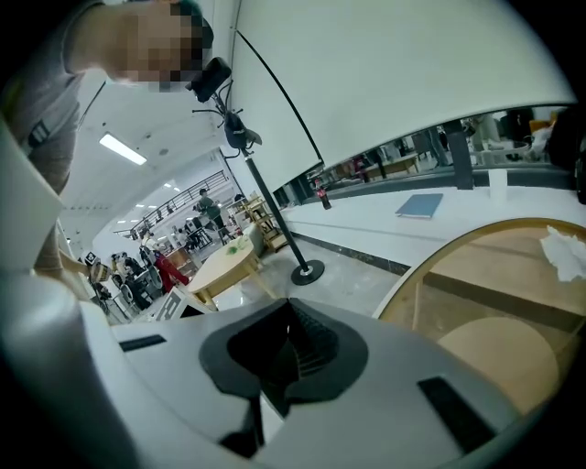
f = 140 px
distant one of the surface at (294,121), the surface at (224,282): surface at (294,121)
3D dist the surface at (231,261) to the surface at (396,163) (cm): 205.4
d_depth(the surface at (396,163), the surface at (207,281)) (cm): 69.5
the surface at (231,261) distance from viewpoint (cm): 78.8
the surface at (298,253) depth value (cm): 107.0
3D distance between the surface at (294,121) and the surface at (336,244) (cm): 108.6
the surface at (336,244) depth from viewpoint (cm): 111.1
